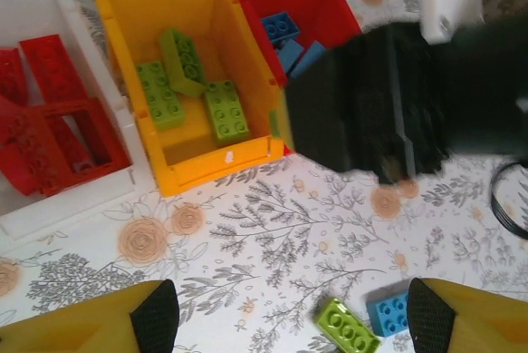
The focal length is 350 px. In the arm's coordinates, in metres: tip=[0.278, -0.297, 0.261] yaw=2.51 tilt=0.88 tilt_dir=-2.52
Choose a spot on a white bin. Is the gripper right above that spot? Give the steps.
White bin: pixel (65, 211)
Going straight down, the gripper lands at: (192, 303)
Offset right in the image: about -0.103 m
Offset up in the image: about 0.065 m
Image right, in the arm's axes = (cos(yaw), sin(yaw)) = (cos(2.51), sin(2.51)) = (-0.807, 0.590)
Image up, in the arm's axes = (-sin(yaw), cos(yaw)) = (-0.590, -0.807)
Move = offset right * image right + offset up * image up = -0.103 * (-0.807, 0.590) + 0.065 * (-0.590, -0.807) = (0.045, -0.113) m
Target = tip + move = (0.278, -0.297) + (0.045, -0.113) = (0.323, -0.410) m
Length of the move = sqrt(0.045^2 + (-0.113)^2) = 0.122 m
Lined up (within 0.02 m)? 0.122 >= 0.02, so no
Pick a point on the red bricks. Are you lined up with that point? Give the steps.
Red bricks: pixel (47, 130)
Going straight down, the gripper lands at: (192, 303)
Offset right in the image: about -0.120 m
Offset up in the image: about 0.117 m
Image right, in the arm's axes = (cos(yaw), sin(yaw)) = (cos(2.51), sin(2.51)) = (-0.807, 0.590)
Image up, in the arm's axes = (-sin(yaw), cos(yaw)) = (-0.590, -0.807)
Move = offset right * image right + offset up * image up = -0.120 * (-0.807, 0.590) + 0.117 * (-0.590, -0.807) = (0.028, -0.165) m
Target = tip + move = (0.278, -0.297) + (0.028, -0.165) = (0.306, -0.462) m
Length of the move = sqrt(0.028^2 + (-0.165)^2) = 0.167 m
Lined up (within 0.02 m)? 0.167 >= 0.02, so no
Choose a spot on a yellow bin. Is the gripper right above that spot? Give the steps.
Yellow bin: pixel (120, 66)
Going straight down, the gripper lands at: (192, 303)
Offset right in the image: about -0.078 m
Offset up in the image: about 0.170 m
Image right, in the arm's axes = (cos(yaw), sin(yaw)) = (cos(2.51), sin(2.51)) = (-0.807, 0.590)
Image up, in the arm's axes = (-sin(yaw), cos(yaw)) = (-0.590, -0.807)
Move = offset right * image right + offset up * image up = -0.078 * (-0.807, 0.590) + 0.170 * (-0.590, -0.807) = (-0.037, -0.183) m
Target = tip + move = (0.278, -0.297) + (-0.037, -0.183) = (0.241, -0.480) m
Length of the move = sqrt((-0.037)^2 + (-0.183)^2) = 0.187 m
Lined up (within 0.02 m)? 0.187 >= 0.02, so no
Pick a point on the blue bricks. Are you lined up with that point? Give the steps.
Blue bricks: pixel (281, 28)
Going straight down, the gripper lands at: (192, 303)
Offset right in the image: about 0.073 m
Offset up in the image: about 0.297 m
Image right, in the arm's axes = (cos(yaw), sin(yaw)) = (cos(2.51), sin(2.51)) = (-0.807, 0.590)
Image up, in the arm's axes = (-sin(yaw), cos(yaw)) = (-0.590, -0.807)
Move = offset right * image right + offset up * image up = 0.073 * (-0.807, 0.590) + 0.297 * (-0.590, -0.807) = (-0.234, -0.197) m
Target = tip + move = (0.278, -0.297) + (-0.234, -0.197) = (0.044, -0.494) m
Length of the move = sqrt((-0.234)^2 + (-0.197)^2) = 0.306 m
Lined up (within 0.02 m)? 0.306 >= 0.02, so no
